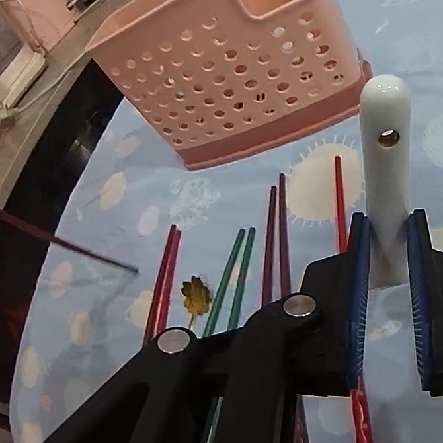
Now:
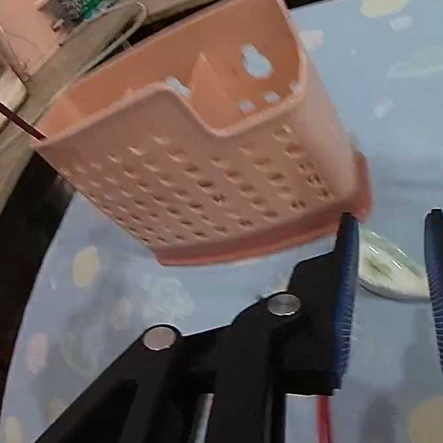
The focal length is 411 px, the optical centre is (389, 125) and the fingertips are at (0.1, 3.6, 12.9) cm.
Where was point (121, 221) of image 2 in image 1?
[158, 121]
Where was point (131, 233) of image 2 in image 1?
[164, 136]
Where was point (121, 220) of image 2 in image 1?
[158, 121]
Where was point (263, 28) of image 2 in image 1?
out of view
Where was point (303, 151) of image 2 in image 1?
[322, 36]
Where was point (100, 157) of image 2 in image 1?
[151, 48]
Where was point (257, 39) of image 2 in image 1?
out of view
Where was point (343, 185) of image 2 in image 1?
[352, 72]
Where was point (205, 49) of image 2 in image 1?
out of view
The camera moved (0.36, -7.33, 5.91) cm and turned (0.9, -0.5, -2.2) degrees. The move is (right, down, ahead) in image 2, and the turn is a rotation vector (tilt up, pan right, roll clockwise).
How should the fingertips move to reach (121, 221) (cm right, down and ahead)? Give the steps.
Match in image 1: (158, 121)
Lens distortion: too large to triangulate
Depth ≈ 24.2 cm
Right of the camera ≈ -19.2 cm
Down from the camera ≈ 6.9 cm
Offset = (right, down, depth) - fingertips = (-19.2, 6.9, 24.2) - (0.1, 3.6, 12.9) = (-19.3, 3.3, 11.3) cm
If I closed now, would that point be between the fingertips? no
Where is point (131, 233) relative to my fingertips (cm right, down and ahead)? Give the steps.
Match in image 1: (164, 136)
Lens distortion: too large to triangulate
Depth ≈ 25.3 cm
Right of the camera ≈ -19.2 cm
Down from the camera ≈ 8.1 cm
Offset = (right, down, depth) - fingertips = (-19.2, 8.1, 25.3) - (0.1, 3.6, 12.9) = (-19.3, 4.5, 12.4) cm
If I closed now, would that point be between the fingertips? no
